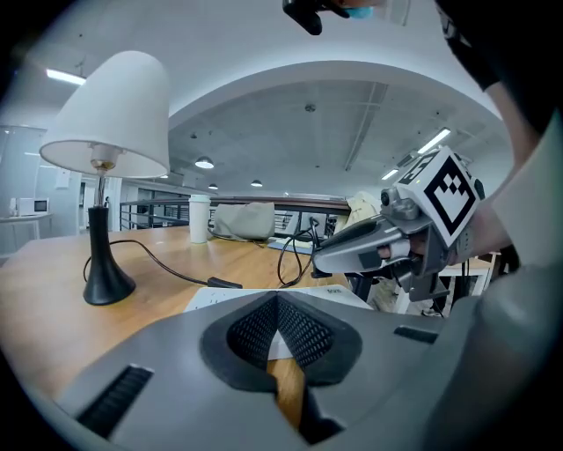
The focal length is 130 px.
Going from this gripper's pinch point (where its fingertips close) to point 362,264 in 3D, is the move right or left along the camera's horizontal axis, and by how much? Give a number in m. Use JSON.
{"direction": "right", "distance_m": 0.079}

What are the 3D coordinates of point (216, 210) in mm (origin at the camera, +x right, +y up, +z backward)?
(-337, 81, -681)

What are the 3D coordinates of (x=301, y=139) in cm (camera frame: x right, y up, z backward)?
(64.9, 249.1, -341.2)

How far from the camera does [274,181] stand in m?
5.455

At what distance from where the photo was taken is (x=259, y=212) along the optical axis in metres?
0.606

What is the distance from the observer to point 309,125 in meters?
2.789

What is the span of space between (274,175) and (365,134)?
3560 mm

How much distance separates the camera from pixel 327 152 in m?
3.928

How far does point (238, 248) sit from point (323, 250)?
0.375 meters

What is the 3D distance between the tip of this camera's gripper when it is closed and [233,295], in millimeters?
86

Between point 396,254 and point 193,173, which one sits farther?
point 193,173

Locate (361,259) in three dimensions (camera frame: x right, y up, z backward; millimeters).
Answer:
(84, -34, -121)

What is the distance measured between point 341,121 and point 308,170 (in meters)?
2.455

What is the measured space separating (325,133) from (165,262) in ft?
13.288

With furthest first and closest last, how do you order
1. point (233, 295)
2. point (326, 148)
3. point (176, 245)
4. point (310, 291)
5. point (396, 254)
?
point (326, 148) → point (176, 245) → point (310, 291) → point (233, 295) → point (396, 254)

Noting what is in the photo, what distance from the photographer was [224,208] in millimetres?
670

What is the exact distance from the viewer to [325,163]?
177.48 inches

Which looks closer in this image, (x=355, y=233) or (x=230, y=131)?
(x=355, y=233)

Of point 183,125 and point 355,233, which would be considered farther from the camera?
point 183,125

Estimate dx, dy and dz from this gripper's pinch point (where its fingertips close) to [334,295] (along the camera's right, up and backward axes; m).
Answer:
(0.070, -0.044, -0.055)

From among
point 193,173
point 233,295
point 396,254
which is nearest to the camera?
point 396,254

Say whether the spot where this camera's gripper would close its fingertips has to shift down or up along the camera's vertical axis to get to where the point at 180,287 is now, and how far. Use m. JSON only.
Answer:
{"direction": "down", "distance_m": 0.052}

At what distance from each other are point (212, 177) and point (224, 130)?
3102 mm

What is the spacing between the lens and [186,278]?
197 millimetres

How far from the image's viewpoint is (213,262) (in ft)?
1.048

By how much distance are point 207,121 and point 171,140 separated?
1522mm

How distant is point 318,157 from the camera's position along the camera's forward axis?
4.249 m
